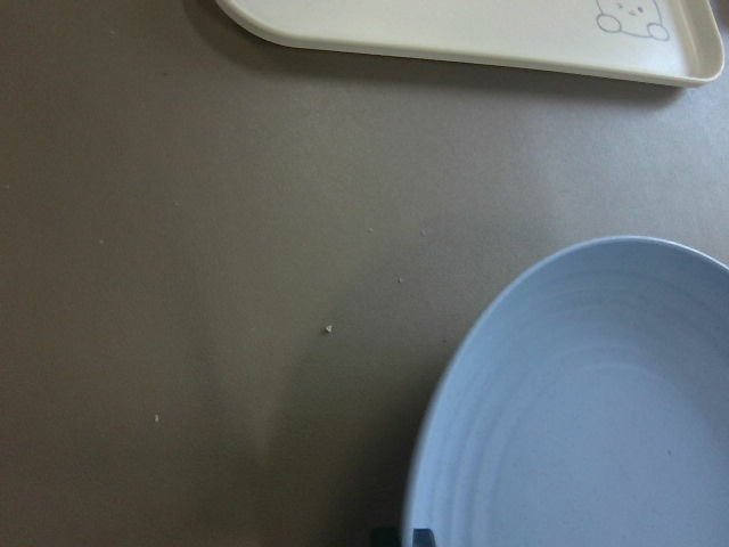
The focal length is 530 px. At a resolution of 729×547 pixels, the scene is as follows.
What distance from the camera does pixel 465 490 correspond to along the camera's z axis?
187mm

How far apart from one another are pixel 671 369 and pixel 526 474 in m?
0.088

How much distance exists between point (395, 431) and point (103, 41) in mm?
177

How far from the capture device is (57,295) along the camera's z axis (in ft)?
0.543

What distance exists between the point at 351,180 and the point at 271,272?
0.052 metres

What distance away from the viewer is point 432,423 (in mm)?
179

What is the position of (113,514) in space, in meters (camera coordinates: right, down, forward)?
(-0.075, 0.071, 0.156)

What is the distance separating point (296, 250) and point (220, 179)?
38 mm

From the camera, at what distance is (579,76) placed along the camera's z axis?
0.284 metres

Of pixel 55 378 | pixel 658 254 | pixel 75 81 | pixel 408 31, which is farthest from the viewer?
pixel 408 31

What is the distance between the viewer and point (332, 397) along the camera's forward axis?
19.0 centimetres

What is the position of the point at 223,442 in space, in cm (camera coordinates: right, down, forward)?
(-4.6, 5.4, 17.3)

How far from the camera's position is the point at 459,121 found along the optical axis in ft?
0.802

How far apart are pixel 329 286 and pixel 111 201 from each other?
0.265ft

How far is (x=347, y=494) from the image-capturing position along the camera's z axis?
0.601ft

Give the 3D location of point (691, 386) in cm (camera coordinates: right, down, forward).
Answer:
(14.7, 5.0, 23.8)

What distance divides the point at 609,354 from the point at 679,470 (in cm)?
6.2

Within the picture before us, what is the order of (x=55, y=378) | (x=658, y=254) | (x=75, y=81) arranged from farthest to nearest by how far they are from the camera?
(x=658, y=254)
(x=75, y=81)
(x=55, y=378)

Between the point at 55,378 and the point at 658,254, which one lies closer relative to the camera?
the point at 55,378

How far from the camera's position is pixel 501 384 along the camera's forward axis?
20.0 cm

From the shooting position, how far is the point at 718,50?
322 mm

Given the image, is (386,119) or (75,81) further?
(386,119)
